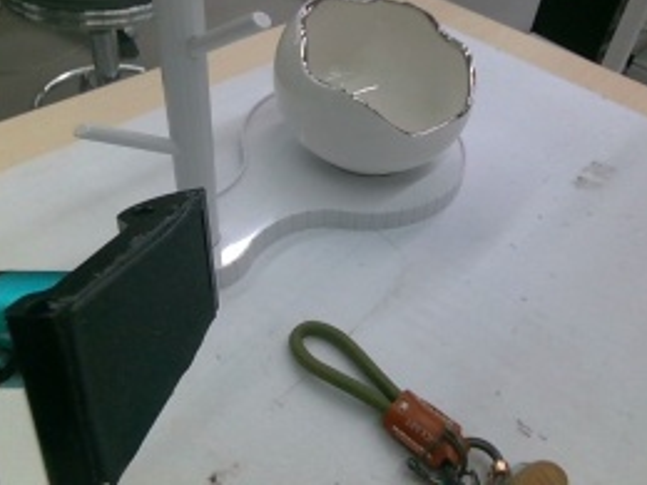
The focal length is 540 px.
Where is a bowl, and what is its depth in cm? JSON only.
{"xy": [372, 70], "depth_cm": 40.4}
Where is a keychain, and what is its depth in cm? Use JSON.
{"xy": [416, 424], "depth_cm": 24.7}
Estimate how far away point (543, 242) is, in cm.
37.4
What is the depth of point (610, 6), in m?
2.014
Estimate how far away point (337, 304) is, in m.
0.306
